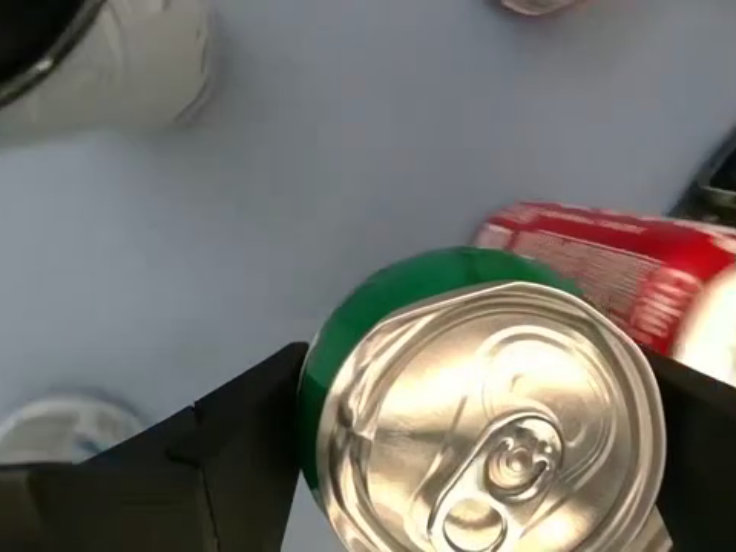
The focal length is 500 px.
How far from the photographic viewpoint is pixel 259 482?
0.077m

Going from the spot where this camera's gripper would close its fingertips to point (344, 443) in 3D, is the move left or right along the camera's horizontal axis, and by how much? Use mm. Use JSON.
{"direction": "left", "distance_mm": 25}

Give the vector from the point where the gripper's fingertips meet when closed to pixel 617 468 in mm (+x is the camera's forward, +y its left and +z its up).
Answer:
(-32, -18, -11)

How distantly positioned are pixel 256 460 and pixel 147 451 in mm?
17

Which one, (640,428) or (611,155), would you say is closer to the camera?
(640,428)

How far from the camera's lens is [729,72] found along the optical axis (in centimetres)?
24.4

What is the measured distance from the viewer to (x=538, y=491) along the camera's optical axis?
76 mm

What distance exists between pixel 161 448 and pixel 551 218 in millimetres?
164

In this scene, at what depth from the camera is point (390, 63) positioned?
20.2 cm

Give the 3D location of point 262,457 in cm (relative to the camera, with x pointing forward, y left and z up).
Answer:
(7.8, 1.6, -2.8)

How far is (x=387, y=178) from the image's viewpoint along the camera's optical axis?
0.214 meters

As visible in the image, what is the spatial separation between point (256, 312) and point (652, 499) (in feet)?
0.552

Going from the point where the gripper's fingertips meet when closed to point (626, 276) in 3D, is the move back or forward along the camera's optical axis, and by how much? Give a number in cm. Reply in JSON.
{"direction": "forward", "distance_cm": 3.0}

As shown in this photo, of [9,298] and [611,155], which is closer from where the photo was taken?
[9,298]

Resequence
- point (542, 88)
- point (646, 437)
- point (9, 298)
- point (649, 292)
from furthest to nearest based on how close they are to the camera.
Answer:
point (542, 88), point (9, 298), point (649, 292), point (646, 437)

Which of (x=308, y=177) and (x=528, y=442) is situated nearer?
(x=528, y=442)

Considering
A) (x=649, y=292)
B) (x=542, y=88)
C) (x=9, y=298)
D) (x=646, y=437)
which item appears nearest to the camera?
(x=646, y=437)

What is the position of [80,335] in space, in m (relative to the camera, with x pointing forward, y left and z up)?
(0.199, 0.108, -0.022)

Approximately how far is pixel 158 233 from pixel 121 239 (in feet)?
0.041

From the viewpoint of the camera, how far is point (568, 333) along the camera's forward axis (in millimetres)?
75

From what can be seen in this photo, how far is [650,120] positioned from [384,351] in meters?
0.238

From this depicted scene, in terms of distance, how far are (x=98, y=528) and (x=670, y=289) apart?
0.134 metres

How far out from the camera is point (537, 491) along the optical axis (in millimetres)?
76

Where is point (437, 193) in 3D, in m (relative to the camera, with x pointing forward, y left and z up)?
(0.222, -0.032, 0.037)

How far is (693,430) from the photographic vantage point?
7.3 cm

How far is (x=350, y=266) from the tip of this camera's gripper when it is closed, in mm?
119

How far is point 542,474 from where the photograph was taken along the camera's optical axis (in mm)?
76
